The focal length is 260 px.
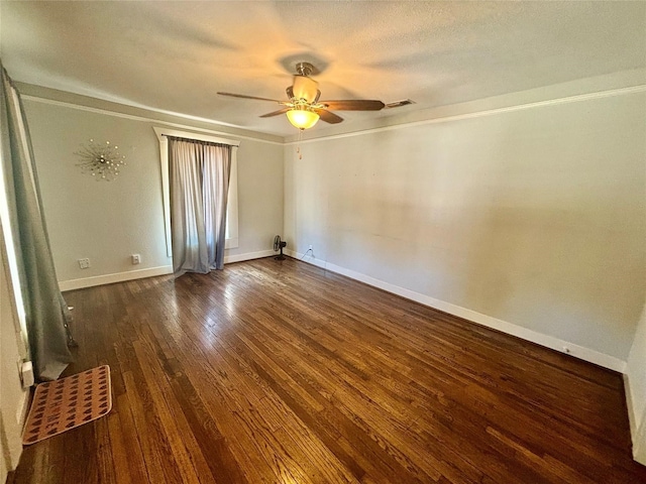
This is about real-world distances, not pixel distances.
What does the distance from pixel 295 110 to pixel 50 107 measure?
3074mm

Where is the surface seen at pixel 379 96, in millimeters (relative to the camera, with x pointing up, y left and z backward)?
(1552, -596, -2783)

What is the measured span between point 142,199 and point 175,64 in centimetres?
228

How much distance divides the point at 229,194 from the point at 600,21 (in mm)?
4540

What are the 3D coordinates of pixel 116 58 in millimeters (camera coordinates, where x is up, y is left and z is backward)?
(1491, 1680, -2129)

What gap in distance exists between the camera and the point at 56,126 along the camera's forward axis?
3059mm

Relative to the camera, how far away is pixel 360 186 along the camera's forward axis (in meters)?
3.98

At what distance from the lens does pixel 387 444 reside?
1.55 m

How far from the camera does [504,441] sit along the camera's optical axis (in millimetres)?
1588

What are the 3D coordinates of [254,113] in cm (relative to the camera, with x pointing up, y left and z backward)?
(175, 93, -356)

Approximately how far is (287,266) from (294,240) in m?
0.73

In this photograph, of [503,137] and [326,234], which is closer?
[503,137]

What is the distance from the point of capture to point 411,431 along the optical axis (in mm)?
1635

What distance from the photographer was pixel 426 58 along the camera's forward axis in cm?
197

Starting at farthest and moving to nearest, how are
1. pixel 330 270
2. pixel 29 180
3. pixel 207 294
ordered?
pixel 330 270 > pixel 207 294 > pixel 29 180

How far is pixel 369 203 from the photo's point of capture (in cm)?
388

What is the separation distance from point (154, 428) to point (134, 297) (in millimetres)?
2197

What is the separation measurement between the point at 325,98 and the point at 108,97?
263 centimetres

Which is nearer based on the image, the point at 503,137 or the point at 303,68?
the point at 303,68

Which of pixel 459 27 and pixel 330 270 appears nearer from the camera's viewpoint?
pixel 459 27

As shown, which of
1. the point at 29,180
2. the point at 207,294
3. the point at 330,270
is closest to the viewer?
the point at 29,180

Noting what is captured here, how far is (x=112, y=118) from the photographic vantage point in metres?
3.39

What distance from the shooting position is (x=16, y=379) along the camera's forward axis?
1.57 metres
